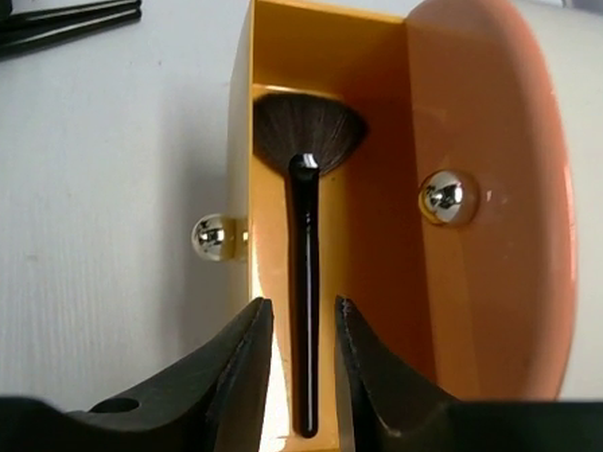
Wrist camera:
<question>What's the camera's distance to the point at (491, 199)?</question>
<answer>Approximately 0.184 meters</answer>
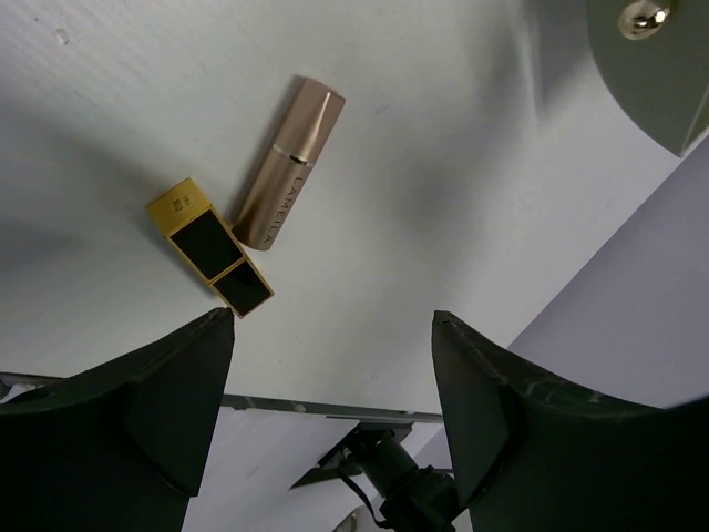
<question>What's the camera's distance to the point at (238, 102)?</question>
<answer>Approximately 0.176 meters</answer>
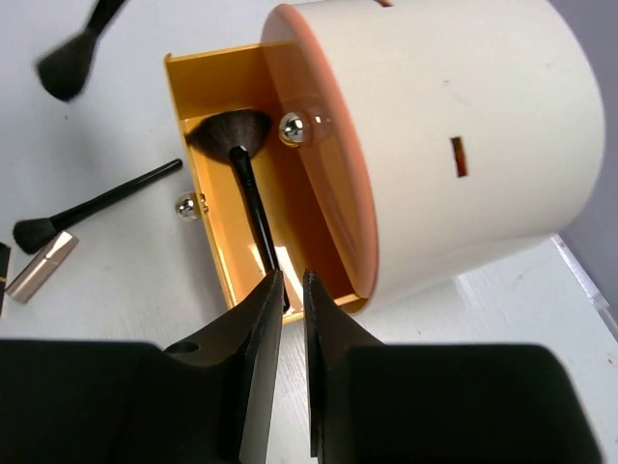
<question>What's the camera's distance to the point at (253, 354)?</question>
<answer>Approximately 0.075 meters</answer>
